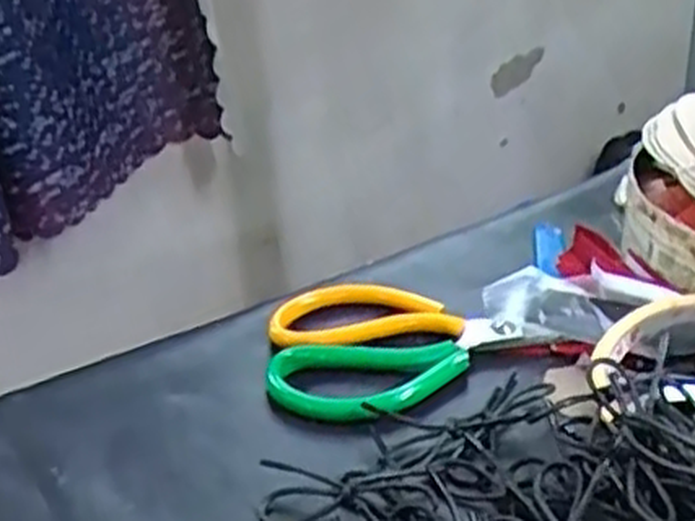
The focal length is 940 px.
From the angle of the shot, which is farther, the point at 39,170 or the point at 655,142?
the point at 39,170

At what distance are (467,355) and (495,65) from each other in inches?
47.29

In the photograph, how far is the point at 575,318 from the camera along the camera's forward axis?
477 millimetres

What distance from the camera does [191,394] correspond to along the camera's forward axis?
0.46 metres

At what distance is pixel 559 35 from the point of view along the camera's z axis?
165.2cm

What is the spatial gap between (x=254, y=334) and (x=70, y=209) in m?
0.79

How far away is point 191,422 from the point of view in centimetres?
44.3

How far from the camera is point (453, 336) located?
49.0cm

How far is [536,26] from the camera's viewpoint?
1608 millimetres

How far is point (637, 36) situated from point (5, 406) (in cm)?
153.8

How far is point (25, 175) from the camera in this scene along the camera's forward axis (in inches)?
45.99

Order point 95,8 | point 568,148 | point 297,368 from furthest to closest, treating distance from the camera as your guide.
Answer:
point 568,148 > point 95,8 > point 297,368

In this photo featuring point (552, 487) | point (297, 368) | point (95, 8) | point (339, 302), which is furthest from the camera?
point (95, 8)

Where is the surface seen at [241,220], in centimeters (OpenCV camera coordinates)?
(-14.7, -5.6, 132.4)

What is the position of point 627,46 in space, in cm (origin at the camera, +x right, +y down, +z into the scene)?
(52.3, -40.0, 174.2)

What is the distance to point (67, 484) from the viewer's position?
0.42 meters

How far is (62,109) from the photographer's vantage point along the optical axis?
3.801ft

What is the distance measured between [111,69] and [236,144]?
182mm

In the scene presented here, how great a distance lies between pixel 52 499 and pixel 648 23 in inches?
62.61

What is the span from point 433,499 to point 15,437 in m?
0.20

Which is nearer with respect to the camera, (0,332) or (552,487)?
(552,487)

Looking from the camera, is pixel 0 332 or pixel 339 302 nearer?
pixel 339 302

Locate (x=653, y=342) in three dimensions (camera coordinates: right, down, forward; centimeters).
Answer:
(15.0, 4.0, 45.6)
